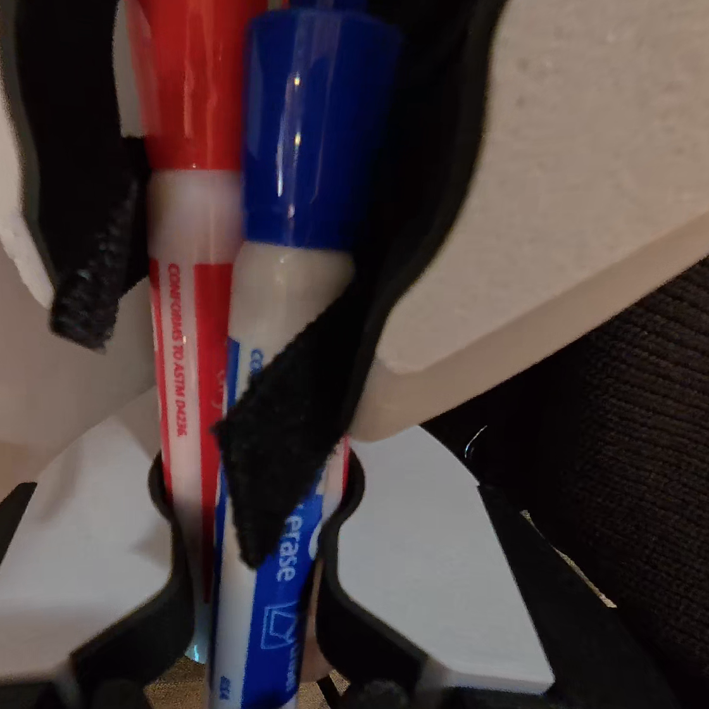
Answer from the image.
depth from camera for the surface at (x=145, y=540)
7.2 cm.
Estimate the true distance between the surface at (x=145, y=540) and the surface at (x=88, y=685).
2.2 cm.
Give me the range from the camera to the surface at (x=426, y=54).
15.9 cm.
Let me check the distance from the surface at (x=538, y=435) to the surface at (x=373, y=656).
21.0 cm.
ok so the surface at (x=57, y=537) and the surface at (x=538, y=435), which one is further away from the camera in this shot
The surface at (x=538, y=435).
